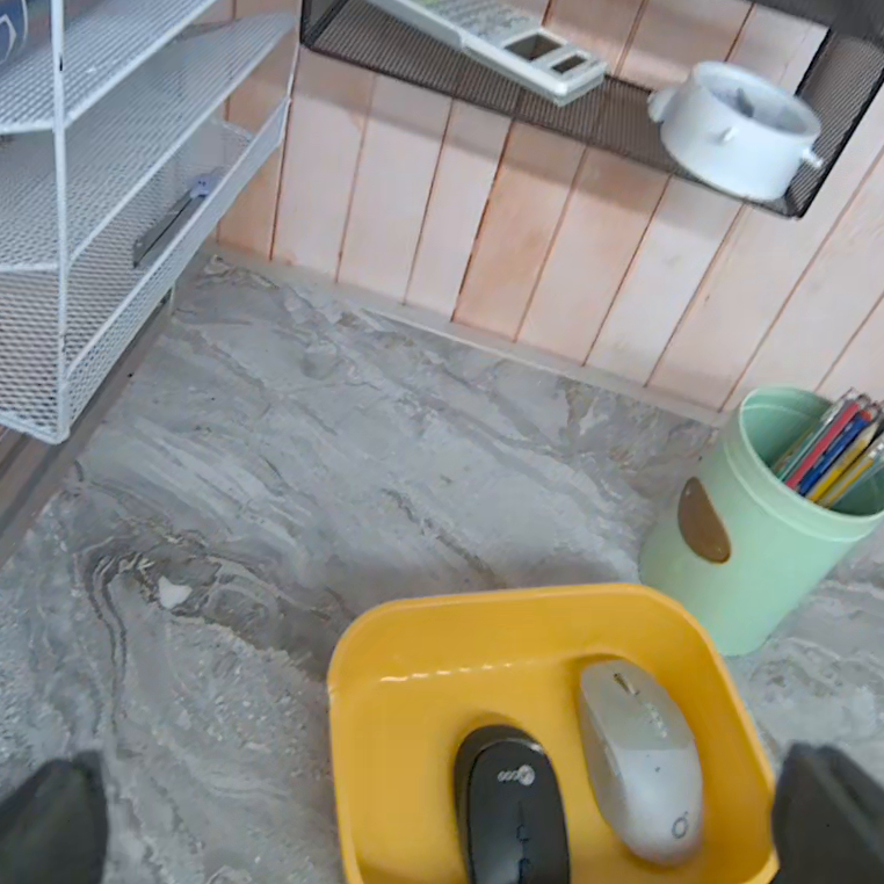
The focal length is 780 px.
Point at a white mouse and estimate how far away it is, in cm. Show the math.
Location: (642, 759)
Edges: (588, 771), (697, 752)
Apparent size = sqrt((697 - 588)**2 + (771 - 752)**2) = 111 px
Physical size ~ 6.2 cm
Distance = focal length * physical size / apparent size = 780 * 6.2 / 111 = 43.6 cm
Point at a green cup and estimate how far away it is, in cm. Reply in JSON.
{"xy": [743, 545], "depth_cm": 48.2}
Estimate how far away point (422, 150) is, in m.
0.646
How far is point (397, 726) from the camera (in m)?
0.454
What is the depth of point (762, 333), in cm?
69.1
